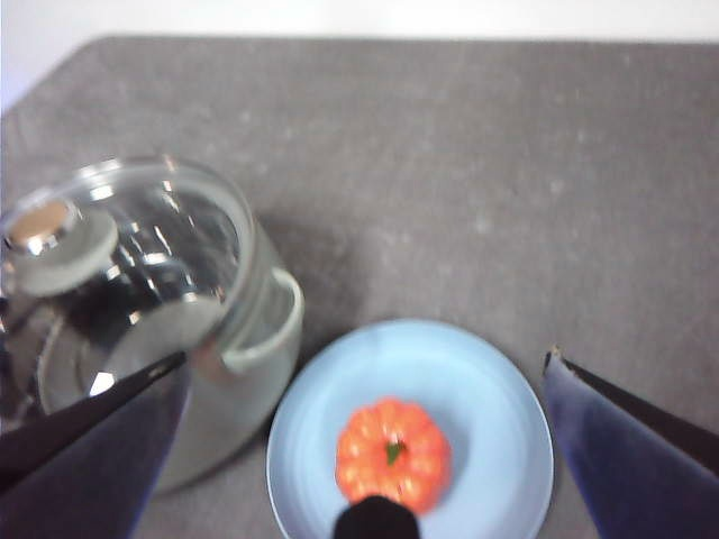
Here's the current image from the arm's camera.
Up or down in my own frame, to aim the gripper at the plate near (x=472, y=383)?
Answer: down
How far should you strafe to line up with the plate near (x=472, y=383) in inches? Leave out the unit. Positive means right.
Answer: 3.2
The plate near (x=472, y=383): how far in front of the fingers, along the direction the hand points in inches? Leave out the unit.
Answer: 8.7
